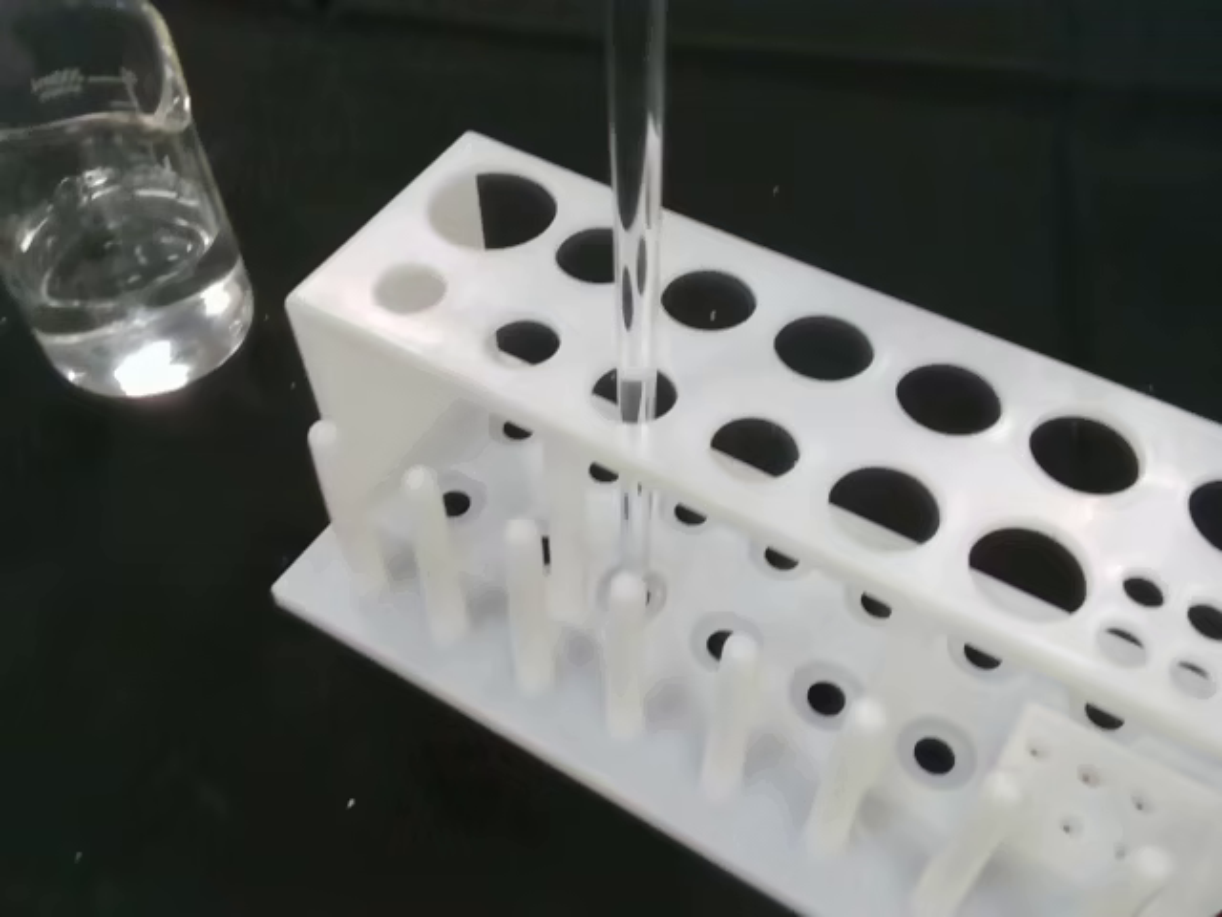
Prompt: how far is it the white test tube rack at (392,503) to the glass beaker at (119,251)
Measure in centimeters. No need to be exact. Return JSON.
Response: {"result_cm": 10}

